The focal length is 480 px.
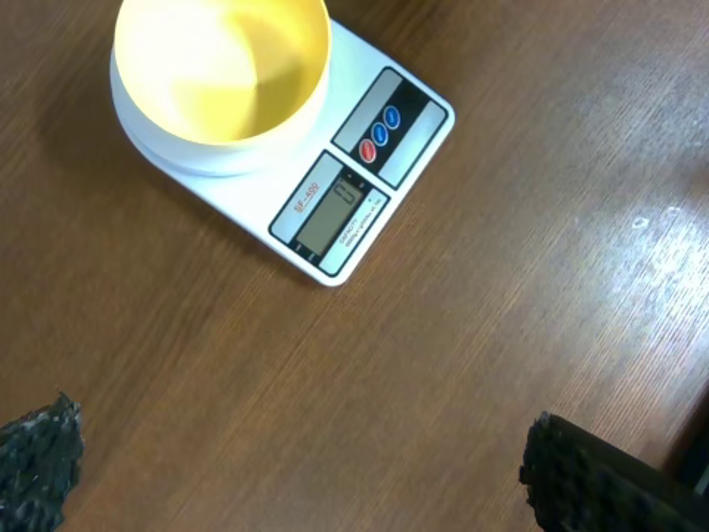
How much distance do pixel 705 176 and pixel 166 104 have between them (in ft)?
1.24

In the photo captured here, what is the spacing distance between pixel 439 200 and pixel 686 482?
0.25 meters

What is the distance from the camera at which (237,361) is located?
32.2 cm

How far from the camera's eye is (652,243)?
0.36 m

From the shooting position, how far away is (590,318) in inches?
13.72

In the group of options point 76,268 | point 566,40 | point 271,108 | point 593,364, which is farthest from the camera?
point 566,40

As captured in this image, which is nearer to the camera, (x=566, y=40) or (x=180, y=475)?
(x=180, y=475)

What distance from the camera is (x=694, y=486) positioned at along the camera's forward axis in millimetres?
331

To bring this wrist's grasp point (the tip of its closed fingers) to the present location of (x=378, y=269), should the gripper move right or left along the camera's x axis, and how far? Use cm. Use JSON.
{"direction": "right", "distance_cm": 2.6}

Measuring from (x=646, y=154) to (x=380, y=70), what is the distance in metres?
0.20

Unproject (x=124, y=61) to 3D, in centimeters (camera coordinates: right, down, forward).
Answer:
(-12.7, -11.3, 25.3)

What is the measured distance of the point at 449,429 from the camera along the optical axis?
0.33 meters

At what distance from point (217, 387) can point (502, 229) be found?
0.744 feet

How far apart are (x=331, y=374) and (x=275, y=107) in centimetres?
17.9

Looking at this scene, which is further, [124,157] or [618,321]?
[618,321]

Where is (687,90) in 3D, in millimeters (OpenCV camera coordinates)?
(244, -129, 373)

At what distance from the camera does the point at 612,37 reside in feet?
1.22

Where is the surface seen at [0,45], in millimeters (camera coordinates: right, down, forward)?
(-260, -163, 328)

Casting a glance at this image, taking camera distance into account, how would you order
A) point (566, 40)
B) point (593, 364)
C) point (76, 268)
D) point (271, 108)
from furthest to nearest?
point (566, 40) > point (593, 364) > point (76, 268) > point (271, 108)

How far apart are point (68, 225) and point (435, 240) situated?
258mm

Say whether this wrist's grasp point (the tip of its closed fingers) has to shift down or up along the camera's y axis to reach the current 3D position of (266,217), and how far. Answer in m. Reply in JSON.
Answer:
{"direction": "up", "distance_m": 0.065}

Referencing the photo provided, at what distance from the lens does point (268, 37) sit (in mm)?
303

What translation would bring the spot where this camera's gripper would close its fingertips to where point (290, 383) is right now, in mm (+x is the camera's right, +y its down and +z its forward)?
(-34, 46, 229)

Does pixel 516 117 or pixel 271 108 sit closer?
pixel 271 108

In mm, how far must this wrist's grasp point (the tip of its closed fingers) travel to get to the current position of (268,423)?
242

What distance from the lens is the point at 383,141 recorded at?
32.7cm

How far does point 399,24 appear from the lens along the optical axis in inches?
14.06
